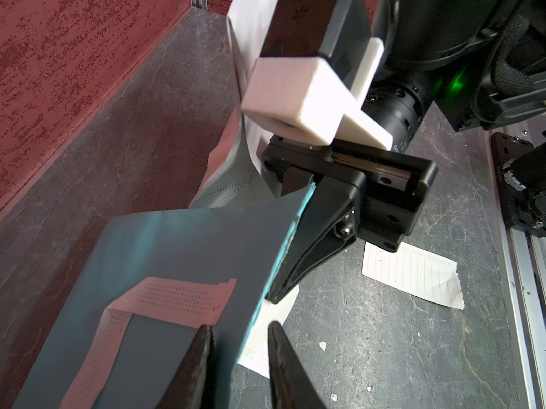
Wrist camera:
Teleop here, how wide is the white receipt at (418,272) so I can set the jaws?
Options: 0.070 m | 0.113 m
0.070 m
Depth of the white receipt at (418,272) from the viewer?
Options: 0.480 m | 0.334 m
0.334 m
